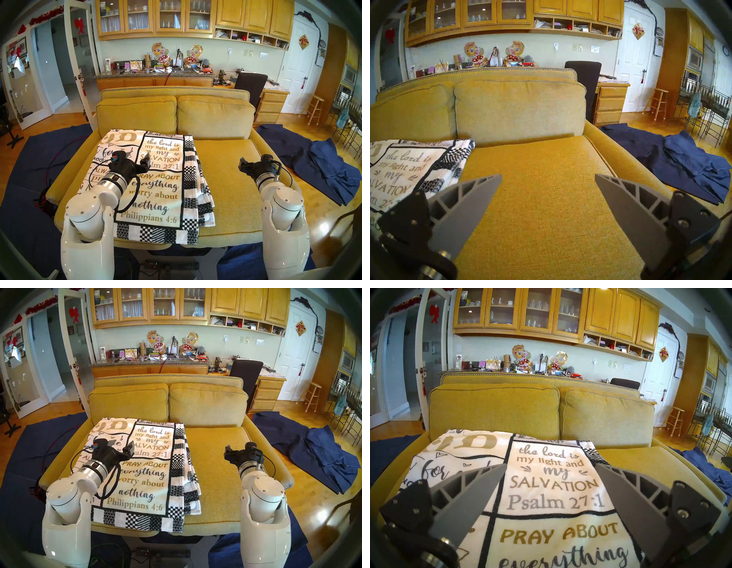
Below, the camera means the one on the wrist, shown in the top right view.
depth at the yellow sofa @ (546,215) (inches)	11
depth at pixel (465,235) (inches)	3
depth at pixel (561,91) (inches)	26
